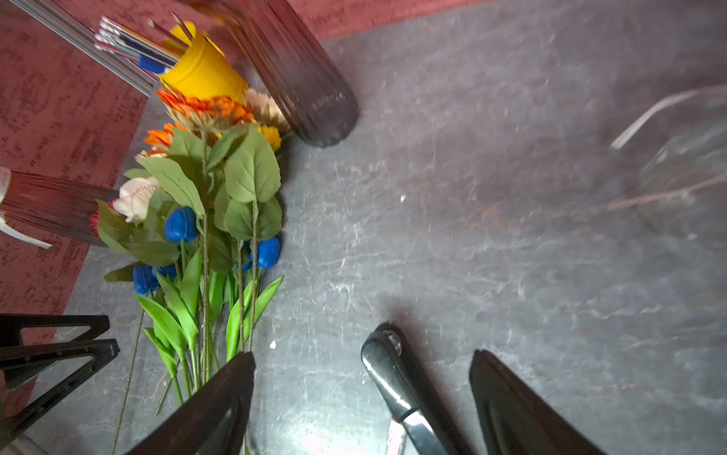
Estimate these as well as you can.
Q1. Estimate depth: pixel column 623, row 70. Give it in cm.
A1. 27.3

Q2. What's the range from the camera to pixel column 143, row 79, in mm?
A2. 649

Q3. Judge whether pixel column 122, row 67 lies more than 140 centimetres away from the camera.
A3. No.

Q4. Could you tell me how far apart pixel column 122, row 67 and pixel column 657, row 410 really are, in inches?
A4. 40.4

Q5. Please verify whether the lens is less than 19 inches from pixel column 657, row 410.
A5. Yes.

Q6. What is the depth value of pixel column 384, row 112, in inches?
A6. 14.5

